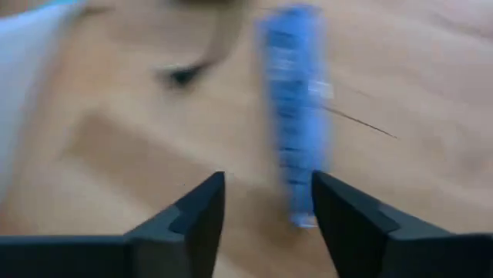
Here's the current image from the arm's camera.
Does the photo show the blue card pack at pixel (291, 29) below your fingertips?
No.
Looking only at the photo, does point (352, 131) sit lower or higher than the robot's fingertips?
Higher.
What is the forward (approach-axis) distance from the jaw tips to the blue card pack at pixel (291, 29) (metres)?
Roughly 0.042 metres.
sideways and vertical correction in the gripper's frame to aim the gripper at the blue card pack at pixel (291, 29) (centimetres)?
1.2 centimetres to the right and 6.4 centimetres up.
